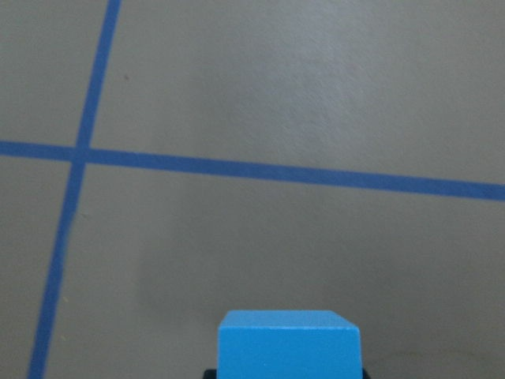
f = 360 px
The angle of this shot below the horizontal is 78°.
